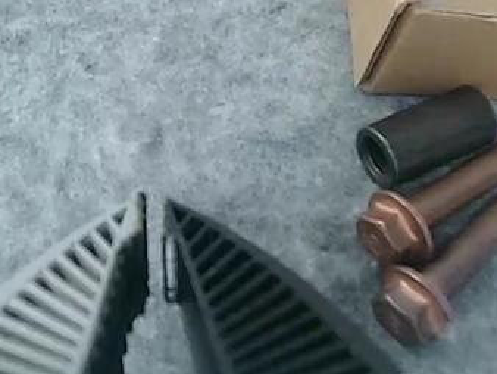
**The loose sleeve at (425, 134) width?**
approximately 1.8 centimeters

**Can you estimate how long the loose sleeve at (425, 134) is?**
approximately 3.8 centimeters

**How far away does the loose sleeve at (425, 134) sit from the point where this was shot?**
approximately 17.3 centimeters

